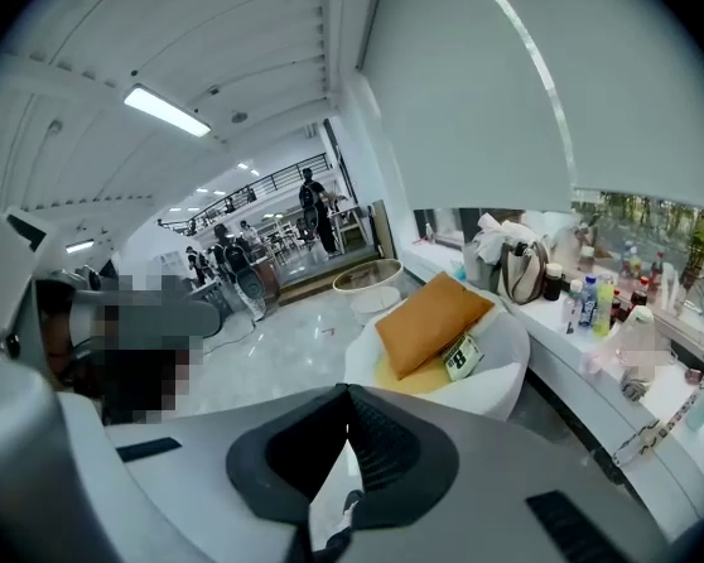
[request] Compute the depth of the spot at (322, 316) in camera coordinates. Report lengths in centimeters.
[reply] The spot at (322, 316) sits about 219.1 centimeters away.
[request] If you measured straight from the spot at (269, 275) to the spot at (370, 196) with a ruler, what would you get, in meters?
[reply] Straight line: 2.161 meters.
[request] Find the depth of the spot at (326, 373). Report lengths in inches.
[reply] About 52.0 inches from the camera.
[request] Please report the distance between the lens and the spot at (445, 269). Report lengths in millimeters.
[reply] I'd say 1321 millimeters.
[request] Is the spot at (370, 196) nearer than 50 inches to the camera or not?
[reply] no
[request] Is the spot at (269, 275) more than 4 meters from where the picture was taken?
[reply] no
